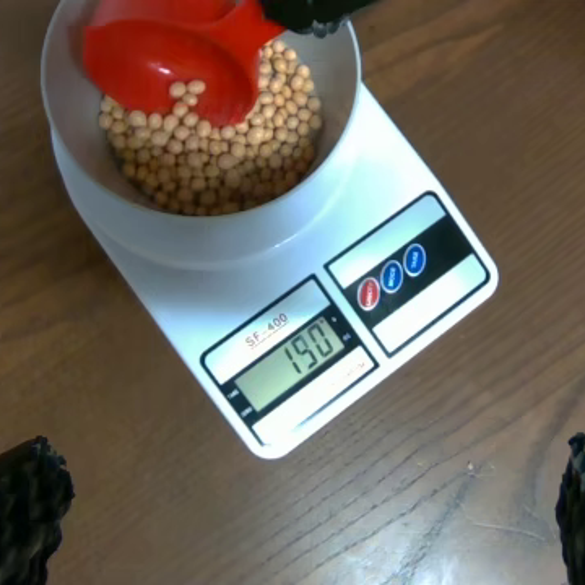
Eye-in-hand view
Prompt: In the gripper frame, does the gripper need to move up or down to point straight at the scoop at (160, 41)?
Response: up

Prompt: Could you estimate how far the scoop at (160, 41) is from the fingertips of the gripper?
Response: 6.5 in

